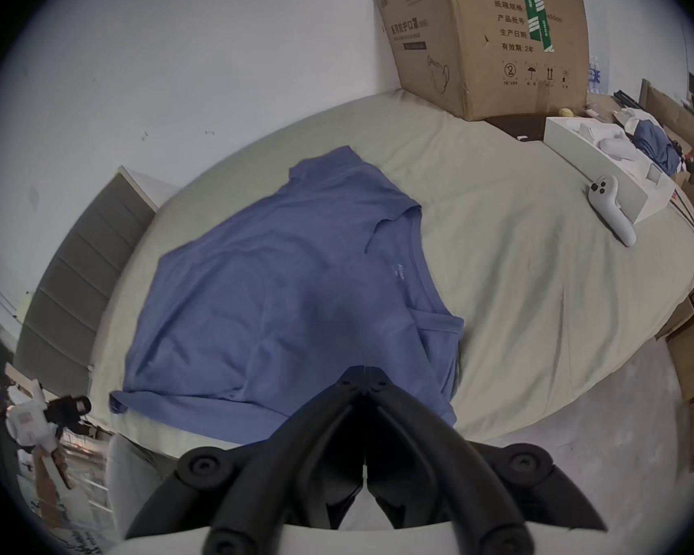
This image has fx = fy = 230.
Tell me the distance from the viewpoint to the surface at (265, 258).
36.9 cm
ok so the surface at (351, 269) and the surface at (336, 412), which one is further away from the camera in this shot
the surface at (351, 269)
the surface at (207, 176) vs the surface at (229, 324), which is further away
the surface at (207, 176)
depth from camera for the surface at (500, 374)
17.0 cm
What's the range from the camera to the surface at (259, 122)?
88.4 cm
